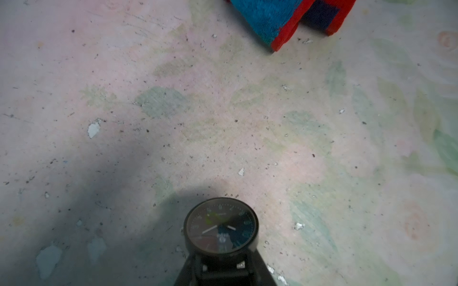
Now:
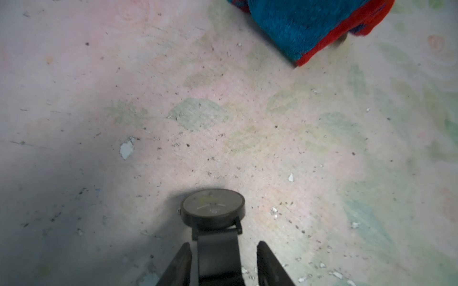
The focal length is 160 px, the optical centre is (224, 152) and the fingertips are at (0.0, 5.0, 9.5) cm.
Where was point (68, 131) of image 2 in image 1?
[47, 109]
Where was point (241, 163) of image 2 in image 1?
[194, 153]
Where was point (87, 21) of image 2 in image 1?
[75, 10]
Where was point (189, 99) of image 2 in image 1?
[156, 87]
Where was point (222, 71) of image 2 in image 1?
[192, 62]
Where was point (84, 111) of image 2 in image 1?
[63, 92]
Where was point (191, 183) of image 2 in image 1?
[145, 165]
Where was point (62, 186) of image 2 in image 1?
[38, 156]
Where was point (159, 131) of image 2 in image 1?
[124, 116]
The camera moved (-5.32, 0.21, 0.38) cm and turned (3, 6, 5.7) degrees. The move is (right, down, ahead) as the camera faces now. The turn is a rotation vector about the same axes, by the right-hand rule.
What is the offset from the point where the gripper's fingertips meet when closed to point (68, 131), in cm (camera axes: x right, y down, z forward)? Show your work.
In image 1: (47, 109)
Lens distortion: small
Without the rotation = (47, 109) rotated by (-3, -6, -5.7) degrees = (3, 133)
Shift in x = 3 - 68 = -65 px
Pixels from centre = 3 - 224 = -221 px
Depth = (focal length · move right - pixels from centre · move ahead) / shift = (160 · (-5.32) - (-221) · 0.38) / (-65) = (-851.2 - (-83.98)) / (-65) = -767.22 / (-65) = 11.8 cm
Right of the camera = (x - centre x) · depth / focal length = (68 - 224) · 11.8 / 160 = -11.5 cm
Down from the camera = (y - centre y) · depth / focal length = (131 - 152) · 11.8 / 160 = -1.5 cm
Offset = (right, down, depth) - fingertips = (-11.5, -1.5, 11.8) - (0.0, 5.0, 9.5) = (-11.5, -6.5, 2.3) cm
Between the fingers? no
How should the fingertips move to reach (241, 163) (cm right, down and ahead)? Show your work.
In image 1: (194, 153)
Lens distortion: small
Without the rotation = (194, 153) rotated by (-3, -6, -5.7) degrees = (177, 165)
Shift in x = 177 - 241 = -64 px
Pixels from centre = 177 - 224 = -47 px
Depth = (focal length · move right - pixels from centre · move ahead) / shift = (160 · (-5.32) - (-47) · 0.38) / (-64) = (-851.2 - (-17.86)) / (-64) = -833.34 / (-64) = 13.0 cm
Right of the camera = (x - centre x) · depth / focal length = (241 - 224) · 13.0 / 160 = 1.4 cm
Down from the camera = (y - centre y) · depth / focal length = (163 - 152) · 13.0 / 160 = 0.9 cm
Offset = (right, down, depth) - fingertips = (1.4, 0.9, 13.0) - (0.0, 5.0, 9.5) = (1.4, -4.1, 3.5) cm
Between the fingers? no
